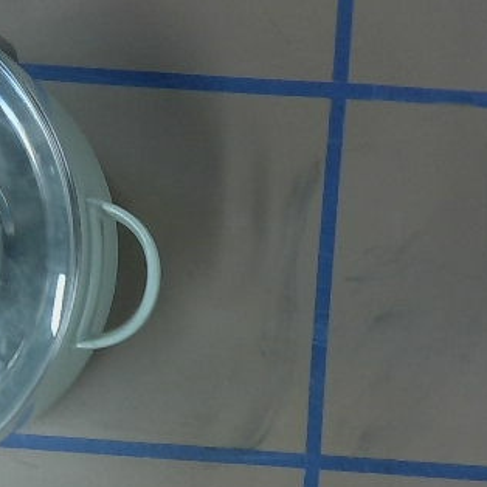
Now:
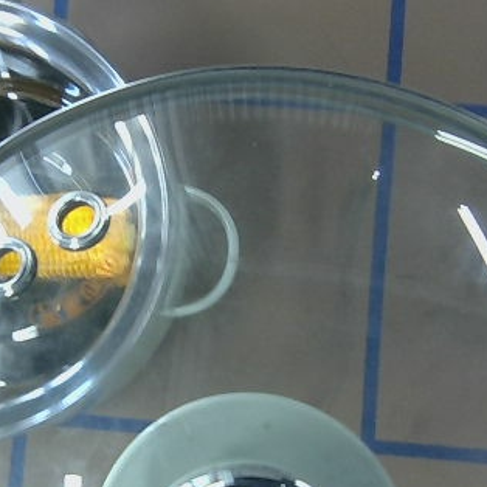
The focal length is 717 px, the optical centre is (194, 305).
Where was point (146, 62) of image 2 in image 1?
[67, 44]
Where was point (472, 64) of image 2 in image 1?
[427, 43]
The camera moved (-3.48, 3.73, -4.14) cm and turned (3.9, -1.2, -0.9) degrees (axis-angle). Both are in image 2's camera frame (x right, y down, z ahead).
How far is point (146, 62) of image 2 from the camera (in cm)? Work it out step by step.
Same point in image 1: (67, 44)
Lens distortion: small
Without the rotation = (67, 44) rotated by (-3.9, 1.2, 0.9) degrees = (89, 97)
Shift in x = 89 - 146 = -57 px
Pixels from centre = 89 - 194 = -105 px
Depth = (focal length · move right - pixels from centre · move ahead) / shift = (717 · (-3.48) - (-105) · (-4.14)) / (-57) = (-2495.16 - 434.7) / (-57) = -2929.86 / (-57) = 51.4 cm
